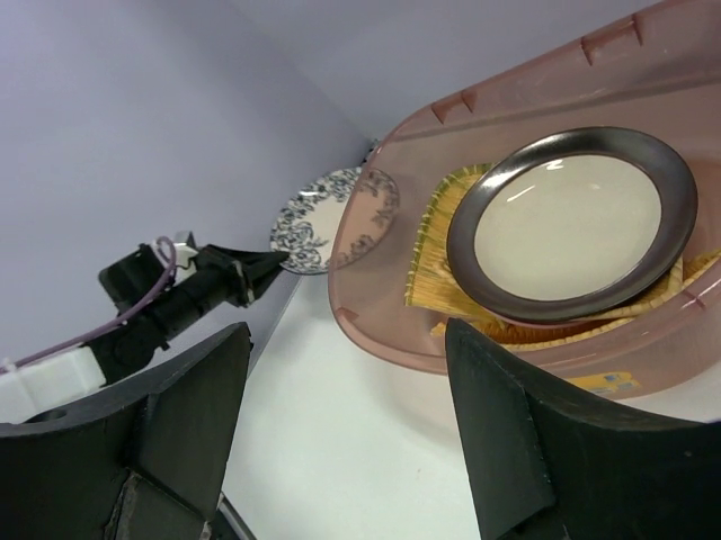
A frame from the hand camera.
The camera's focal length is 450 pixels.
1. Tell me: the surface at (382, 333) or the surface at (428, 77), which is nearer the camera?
Pretty sure it's the surface at (382, 333).
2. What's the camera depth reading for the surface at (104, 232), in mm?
704 mm from the camera.
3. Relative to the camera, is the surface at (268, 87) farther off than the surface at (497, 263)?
yep
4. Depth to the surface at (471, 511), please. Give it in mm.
Its depth is about 418 mm.
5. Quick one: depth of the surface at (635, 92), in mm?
471 mm or so.
